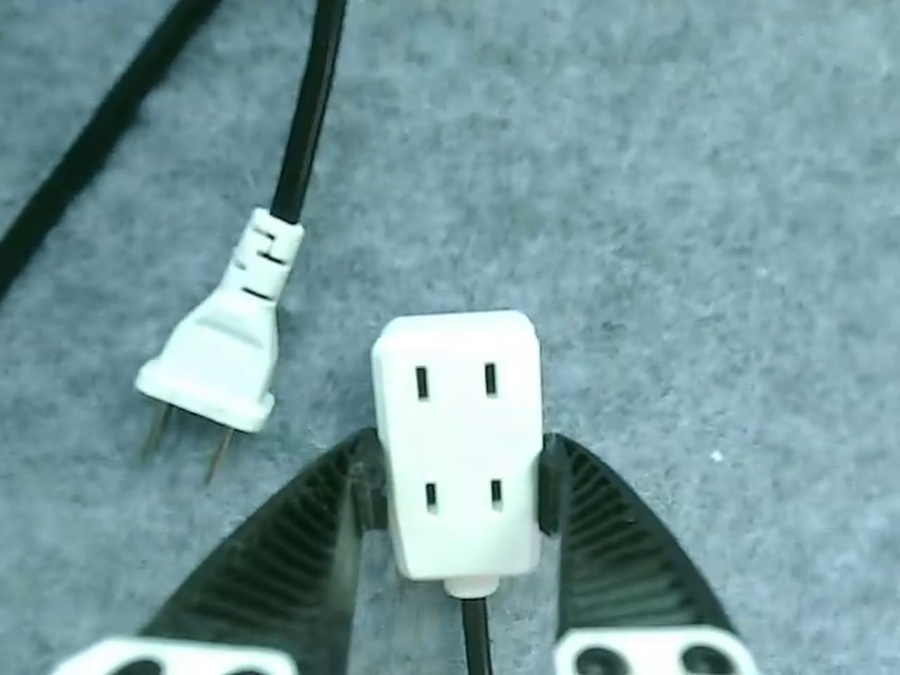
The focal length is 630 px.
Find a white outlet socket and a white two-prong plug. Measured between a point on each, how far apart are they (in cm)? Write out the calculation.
White outlet socket: at (459, 400), depth ≈ 11.0 cm
White two-prong plug: at (211, 360), depth ≈ 11.3 cm
Gap across the image ≈ 4.4 cm
Depth gap = 11.3 - 11.0 = 0.3 cm
Total distance = sqrt(gap across the image^2 + depth gap^2) = sqrt(4.4^2 + 0.3^2) = 4.4 cm
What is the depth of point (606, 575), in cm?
8.7
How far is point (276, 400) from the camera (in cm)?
12.7
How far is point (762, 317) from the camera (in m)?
0.131
